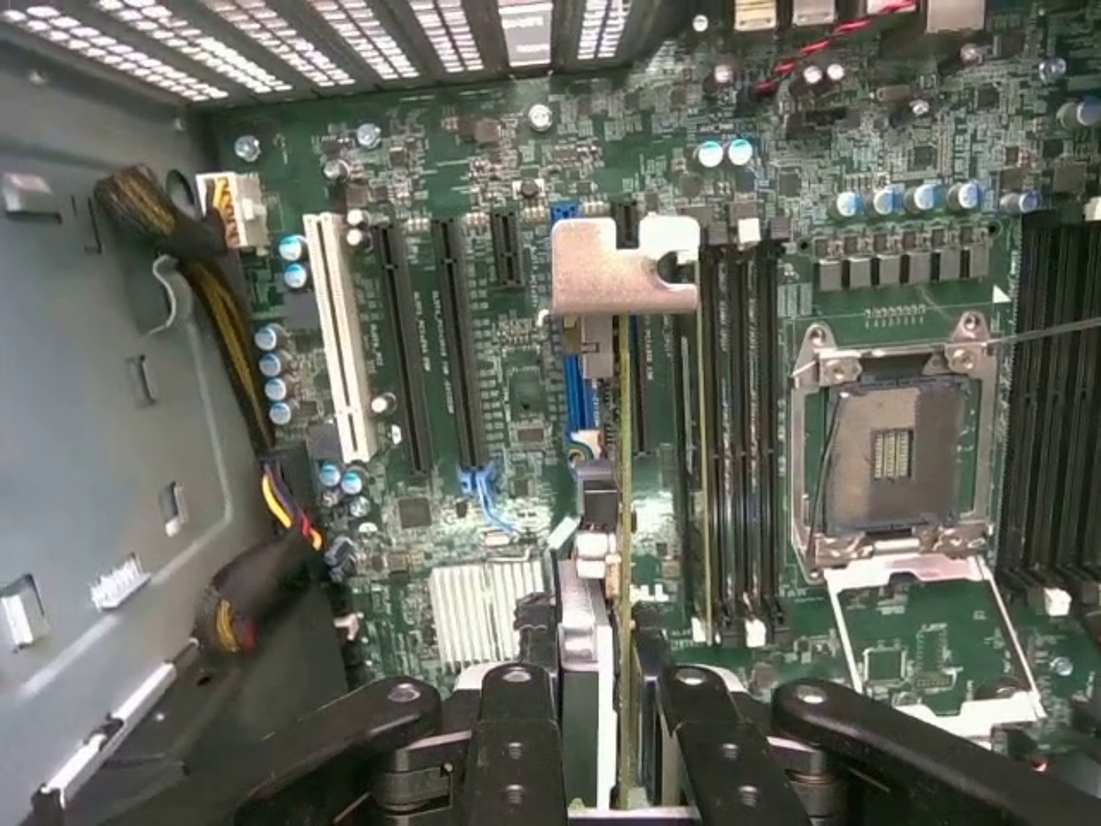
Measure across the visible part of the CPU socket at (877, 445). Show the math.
Real size ≈ 7.6 cm
Edges: (790, 451), (991, 438)
Size in pixels = √((991 − 790)² + (451 − 438)²) = 201 px
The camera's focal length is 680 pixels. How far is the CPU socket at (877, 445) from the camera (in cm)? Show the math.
Distance = focal length × real size ÷ size in pixels = 680 × 7.6 ÷ 201 = 25.7 cm
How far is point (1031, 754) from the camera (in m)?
0.284
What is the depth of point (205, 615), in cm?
19.8
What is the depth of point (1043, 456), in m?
0.253
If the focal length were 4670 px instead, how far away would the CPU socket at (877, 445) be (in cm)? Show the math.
Distance = focal length × real size ÷ size in pixels = 4670 × 7.6 ÷ 201 = 176.6 cm
